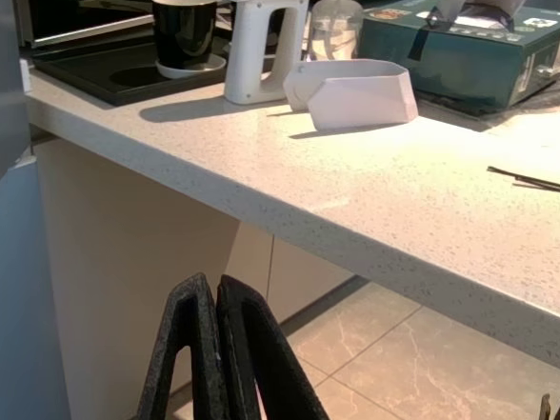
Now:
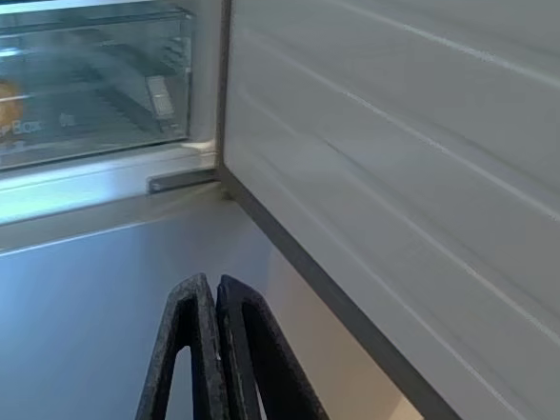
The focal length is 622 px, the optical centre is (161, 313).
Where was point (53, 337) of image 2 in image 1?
out of view
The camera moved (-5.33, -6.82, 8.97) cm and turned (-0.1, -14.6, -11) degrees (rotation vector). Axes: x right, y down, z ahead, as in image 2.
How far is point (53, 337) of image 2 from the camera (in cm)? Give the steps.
In image 1: out of view, so can't triangulate
Depth: about 72.8 cm
